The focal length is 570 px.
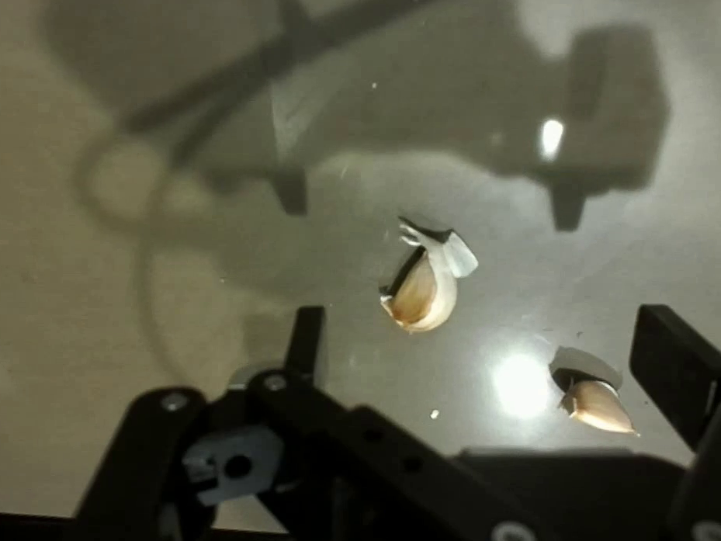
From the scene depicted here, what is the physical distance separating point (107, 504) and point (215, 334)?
6.44 inches

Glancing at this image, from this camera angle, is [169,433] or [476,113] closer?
[169,433]

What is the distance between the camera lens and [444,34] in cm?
17.8

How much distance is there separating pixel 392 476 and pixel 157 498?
0.03 m

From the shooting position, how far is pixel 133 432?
99 millimetres

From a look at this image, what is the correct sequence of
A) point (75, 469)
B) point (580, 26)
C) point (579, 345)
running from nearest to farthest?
point (580, 26) < point (579, 345) < point (75, 469)

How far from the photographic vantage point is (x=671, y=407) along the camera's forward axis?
13.9 centimetres

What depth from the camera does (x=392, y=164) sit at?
200mm

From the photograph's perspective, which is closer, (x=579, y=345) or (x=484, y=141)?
(x=484, y=141)

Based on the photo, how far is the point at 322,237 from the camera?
0.22m

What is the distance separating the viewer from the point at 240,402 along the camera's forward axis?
11.5 cm

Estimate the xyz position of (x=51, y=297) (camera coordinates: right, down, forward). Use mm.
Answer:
(-131, 12, 246)

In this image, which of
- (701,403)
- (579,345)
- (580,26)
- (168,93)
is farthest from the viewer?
(579,345)

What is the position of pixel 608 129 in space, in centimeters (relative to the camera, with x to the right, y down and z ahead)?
(8.2, -4.7, 18.6)

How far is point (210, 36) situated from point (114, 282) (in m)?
0.11

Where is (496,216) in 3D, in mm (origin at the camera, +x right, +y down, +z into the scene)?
(49, -19, 205)

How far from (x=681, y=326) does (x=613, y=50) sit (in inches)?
3.50

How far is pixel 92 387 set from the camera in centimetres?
26.8

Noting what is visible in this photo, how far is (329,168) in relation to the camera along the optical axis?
8.02 inches

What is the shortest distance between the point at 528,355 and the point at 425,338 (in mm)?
43

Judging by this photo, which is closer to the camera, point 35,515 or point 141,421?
point 141,421

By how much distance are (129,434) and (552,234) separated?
15.8 centimetres

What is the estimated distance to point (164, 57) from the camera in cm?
19.3
